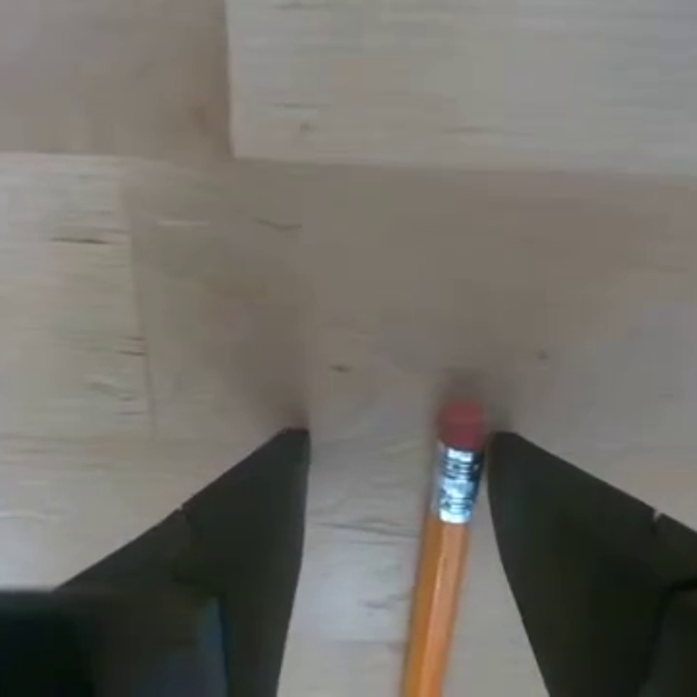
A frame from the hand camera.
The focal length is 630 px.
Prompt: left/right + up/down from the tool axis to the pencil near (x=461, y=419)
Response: Aiming the tool tip at the pencil near (x=461, y=419) without moving forward requires 0.8 cm to the right and 1.0 cm up.

